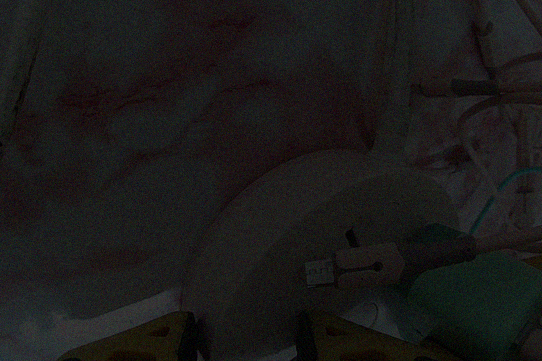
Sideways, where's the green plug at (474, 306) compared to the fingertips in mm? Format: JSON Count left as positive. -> {"left_mm": -57}
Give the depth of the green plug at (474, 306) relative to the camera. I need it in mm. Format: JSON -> {"result_mm": 64}
